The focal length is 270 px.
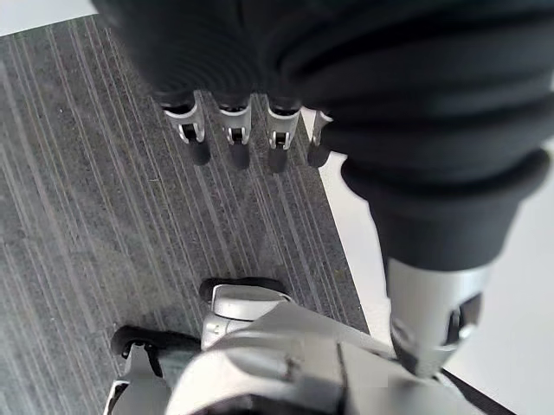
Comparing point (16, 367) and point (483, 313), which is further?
point (16, 367)

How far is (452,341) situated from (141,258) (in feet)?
1.91

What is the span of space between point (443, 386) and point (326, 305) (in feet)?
1.93

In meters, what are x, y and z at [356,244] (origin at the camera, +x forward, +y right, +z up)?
(0.650, 0.178, -0.050)

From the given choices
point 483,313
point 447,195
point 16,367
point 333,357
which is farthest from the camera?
point 16,367

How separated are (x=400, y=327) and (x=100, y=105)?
2.194 ft

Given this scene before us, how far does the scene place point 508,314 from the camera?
307 mm

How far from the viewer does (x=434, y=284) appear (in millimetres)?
61

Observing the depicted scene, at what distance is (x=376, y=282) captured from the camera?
641 mm

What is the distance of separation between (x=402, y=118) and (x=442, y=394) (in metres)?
0.08

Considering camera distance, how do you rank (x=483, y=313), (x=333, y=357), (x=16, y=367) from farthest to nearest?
(x=16, y=367), (x=483, y=313), (x=333, y=357)

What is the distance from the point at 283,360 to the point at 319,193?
1.939 ft

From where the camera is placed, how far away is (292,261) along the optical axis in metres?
0.63

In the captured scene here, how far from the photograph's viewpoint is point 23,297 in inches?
19.98

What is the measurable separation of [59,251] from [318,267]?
0.53 metres

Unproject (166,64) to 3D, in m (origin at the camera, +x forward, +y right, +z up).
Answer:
(0.069, -0.029, 0.041)

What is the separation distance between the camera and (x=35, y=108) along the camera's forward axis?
0.52 metres

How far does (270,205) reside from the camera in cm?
62.1

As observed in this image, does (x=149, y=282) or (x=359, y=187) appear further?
(x=149, y=282)

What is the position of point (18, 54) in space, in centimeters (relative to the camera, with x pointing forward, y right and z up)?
(51.1, -50.9, 32.7)

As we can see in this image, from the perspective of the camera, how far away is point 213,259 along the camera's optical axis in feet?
1.93

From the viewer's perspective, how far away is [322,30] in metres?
0.05

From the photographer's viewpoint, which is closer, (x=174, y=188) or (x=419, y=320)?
(x=419, y=320)
